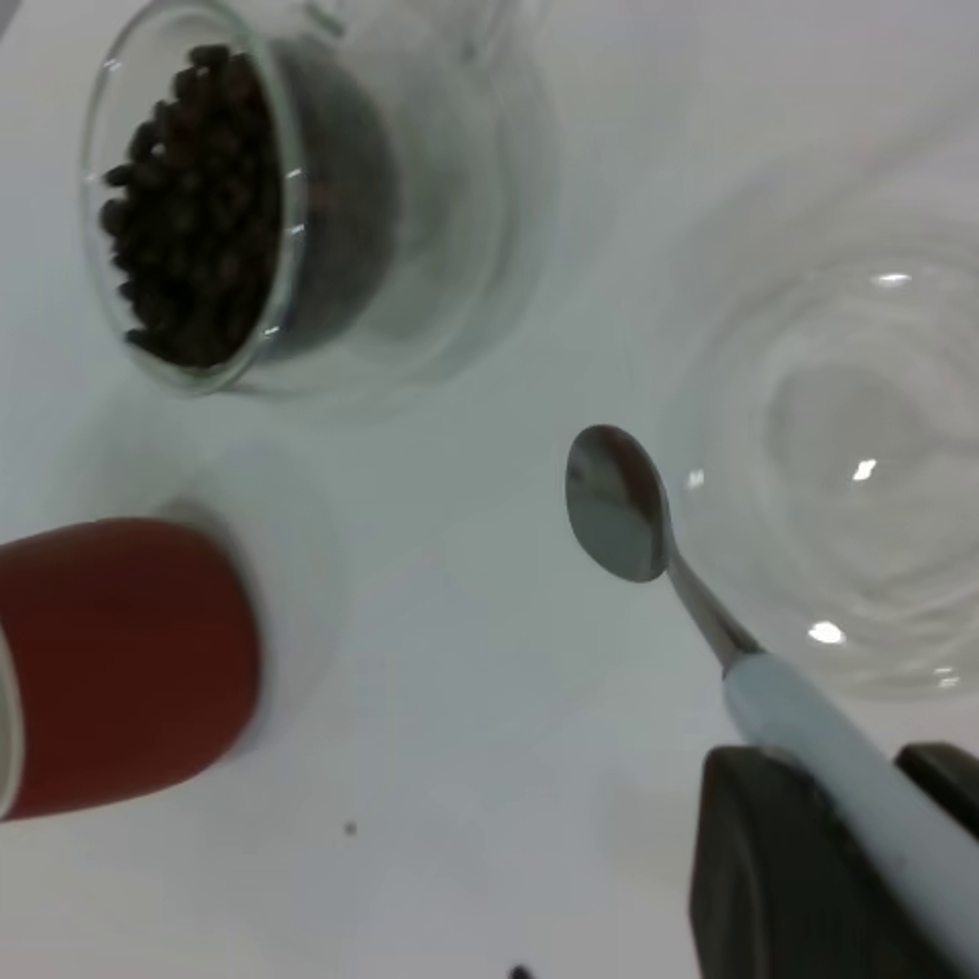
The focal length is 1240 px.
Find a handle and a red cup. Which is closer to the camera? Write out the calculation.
Handle: pixel (949, 882), depth ≈ 11.4 cm
Red cup: pixel (92, 667), depth ≈ 36.8 cm
Compare the depths: 11.4 < 36.8
Closer to the camera: handle
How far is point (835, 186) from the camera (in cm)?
25.2
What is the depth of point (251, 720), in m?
0.424
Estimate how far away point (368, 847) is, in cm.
38.6
